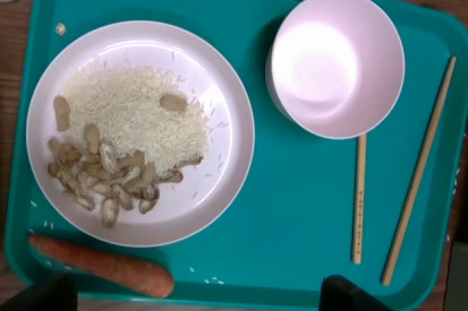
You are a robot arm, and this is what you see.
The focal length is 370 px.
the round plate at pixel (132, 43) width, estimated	18.6 cm.
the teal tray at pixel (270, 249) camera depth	35.1 cm.
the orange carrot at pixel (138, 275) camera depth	30.3 cm.
